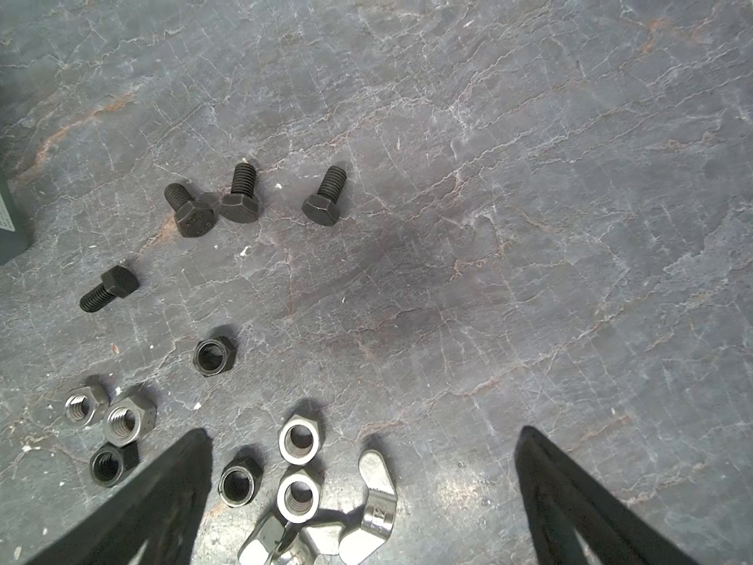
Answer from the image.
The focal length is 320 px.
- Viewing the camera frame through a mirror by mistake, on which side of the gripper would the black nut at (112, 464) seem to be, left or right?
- Right
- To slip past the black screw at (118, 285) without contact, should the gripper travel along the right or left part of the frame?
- Right
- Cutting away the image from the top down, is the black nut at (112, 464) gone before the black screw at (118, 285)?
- No
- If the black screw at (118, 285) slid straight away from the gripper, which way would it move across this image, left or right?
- Left
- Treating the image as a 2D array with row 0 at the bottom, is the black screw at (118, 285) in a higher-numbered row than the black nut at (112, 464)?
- Yes
